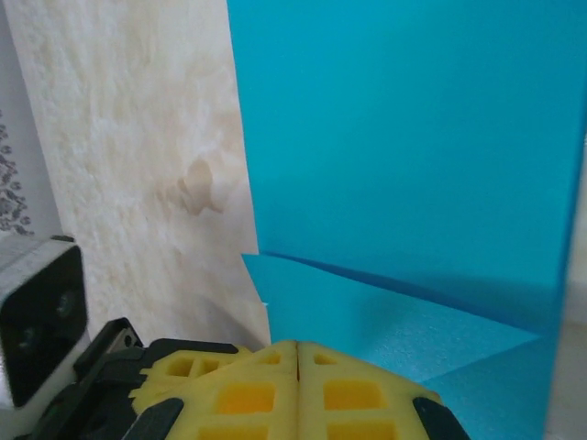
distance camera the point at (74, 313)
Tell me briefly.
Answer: Roughly 5.5 inches from the viewpoint.
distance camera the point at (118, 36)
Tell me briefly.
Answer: Roughly 8.5 inches from the viewpoint.
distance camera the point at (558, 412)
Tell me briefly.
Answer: Roughly 3.0 inches from the viewpoint.
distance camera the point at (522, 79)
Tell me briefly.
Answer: Roughly 2.6 inches from the viewpoint.
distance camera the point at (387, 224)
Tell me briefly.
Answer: Roughly 3.9 inches from the viewpoint.
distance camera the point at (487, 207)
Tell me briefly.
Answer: Roughly 3.0 inches from the viewpoint.
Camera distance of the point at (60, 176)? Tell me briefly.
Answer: 19.0 inches from the camera.
